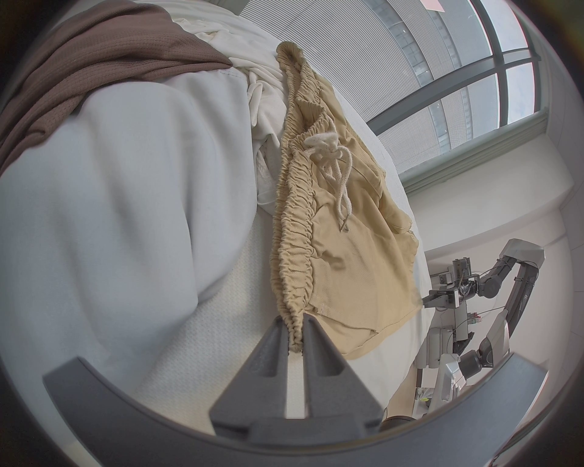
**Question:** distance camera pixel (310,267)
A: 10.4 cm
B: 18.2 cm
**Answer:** A

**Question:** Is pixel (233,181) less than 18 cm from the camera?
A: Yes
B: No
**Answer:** A

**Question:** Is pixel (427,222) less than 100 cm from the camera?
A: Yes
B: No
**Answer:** B

